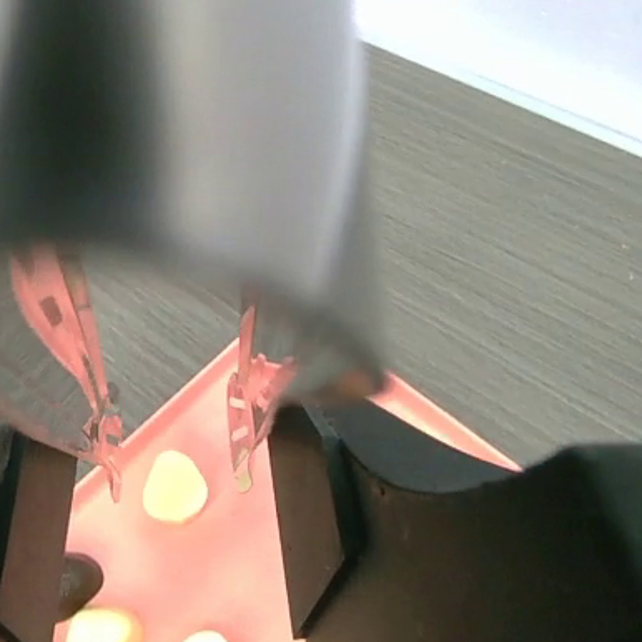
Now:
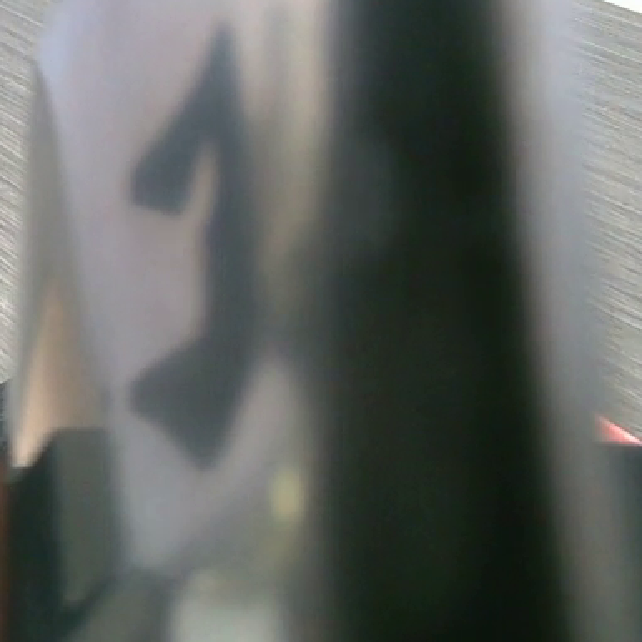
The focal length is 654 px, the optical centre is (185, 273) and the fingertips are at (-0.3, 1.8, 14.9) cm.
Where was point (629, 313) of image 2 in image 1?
[574, 399]
